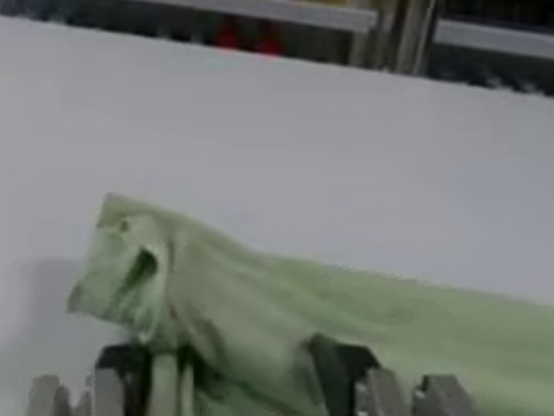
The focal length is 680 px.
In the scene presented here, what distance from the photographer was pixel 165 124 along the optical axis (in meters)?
0.437

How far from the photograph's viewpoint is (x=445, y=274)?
0.335 m

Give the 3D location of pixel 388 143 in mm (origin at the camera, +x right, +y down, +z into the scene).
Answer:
(74, -44, 477)

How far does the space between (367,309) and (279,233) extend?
68 millimetres

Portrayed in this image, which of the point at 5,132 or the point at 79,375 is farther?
the point at 5,132

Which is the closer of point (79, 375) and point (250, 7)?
point (79, 375)

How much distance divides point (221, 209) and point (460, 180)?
6.60 inches

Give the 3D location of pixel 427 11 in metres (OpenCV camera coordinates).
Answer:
(0.253, -0.336, 1.195)

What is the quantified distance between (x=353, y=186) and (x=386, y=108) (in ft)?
0.509

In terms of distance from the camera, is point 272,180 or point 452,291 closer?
point 452,291

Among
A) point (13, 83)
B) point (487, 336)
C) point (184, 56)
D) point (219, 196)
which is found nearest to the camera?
point (487, 336)

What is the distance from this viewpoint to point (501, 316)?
29.6cm

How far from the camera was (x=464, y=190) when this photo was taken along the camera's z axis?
1.403ft

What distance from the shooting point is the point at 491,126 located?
54.4cm

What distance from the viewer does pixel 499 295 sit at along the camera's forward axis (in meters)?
0.308

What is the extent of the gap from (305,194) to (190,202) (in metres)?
0.069

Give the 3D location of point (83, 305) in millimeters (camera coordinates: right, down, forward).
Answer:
(-74, 37, 253)

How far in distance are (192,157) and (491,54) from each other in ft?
4.288

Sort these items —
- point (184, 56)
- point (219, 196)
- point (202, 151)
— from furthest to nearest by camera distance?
point (184, 56), point (202, 151), point (219, 196)

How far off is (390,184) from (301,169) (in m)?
0.053

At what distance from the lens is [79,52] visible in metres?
0.539

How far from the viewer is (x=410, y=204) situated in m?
0.396

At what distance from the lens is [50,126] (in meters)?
0.403
